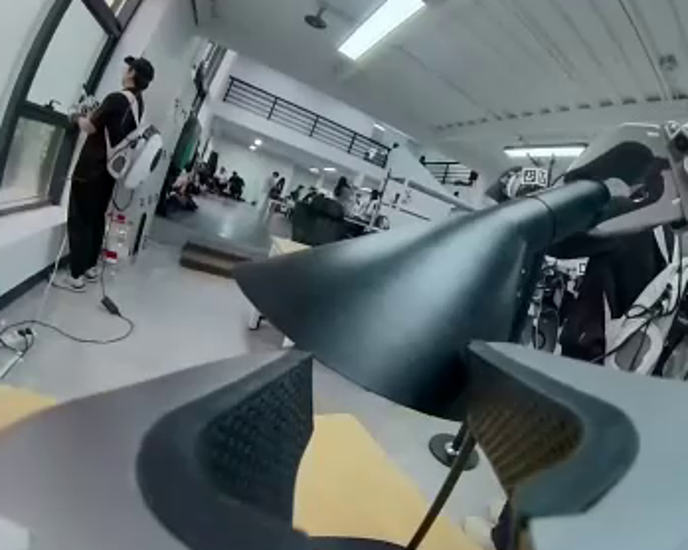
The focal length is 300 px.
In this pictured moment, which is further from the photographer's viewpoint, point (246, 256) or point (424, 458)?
point (246, 256)

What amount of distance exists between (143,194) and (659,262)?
10.394 ft

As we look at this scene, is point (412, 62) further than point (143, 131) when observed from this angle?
Yes

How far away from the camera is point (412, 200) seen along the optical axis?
408.8 centimetres

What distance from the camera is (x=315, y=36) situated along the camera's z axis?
2.622 m

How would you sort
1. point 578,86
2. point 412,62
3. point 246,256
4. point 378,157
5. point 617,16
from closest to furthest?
point 617,16 → point 578,86 → point 412,62 → point 246,256 → point 378,157

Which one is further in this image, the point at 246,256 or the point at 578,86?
the point at 246,256

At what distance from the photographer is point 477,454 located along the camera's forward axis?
158.2cm

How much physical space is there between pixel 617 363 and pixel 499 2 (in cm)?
228.7

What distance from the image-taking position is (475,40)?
1856 mm

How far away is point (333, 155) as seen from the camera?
510.4cm

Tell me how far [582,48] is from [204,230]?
447.5 centimetres

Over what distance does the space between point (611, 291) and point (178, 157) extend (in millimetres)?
4213

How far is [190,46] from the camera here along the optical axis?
285.5 centimetres

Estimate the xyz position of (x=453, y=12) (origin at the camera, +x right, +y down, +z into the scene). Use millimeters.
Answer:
(814, -1999, 1627)

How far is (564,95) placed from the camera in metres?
2.070

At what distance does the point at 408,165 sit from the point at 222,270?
3203 millimetres

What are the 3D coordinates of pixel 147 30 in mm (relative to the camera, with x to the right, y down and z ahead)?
(-1741, -1883, 1756)

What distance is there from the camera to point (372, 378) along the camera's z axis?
101mm

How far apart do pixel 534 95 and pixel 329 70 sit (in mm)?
2597

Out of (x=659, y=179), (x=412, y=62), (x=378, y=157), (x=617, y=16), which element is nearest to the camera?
(x=659, y=179)

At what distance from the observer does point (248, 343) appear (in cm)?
219.8

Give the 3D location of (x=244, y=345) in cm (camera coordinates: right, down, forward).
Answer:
(-70.7, 51.0, 216.0)
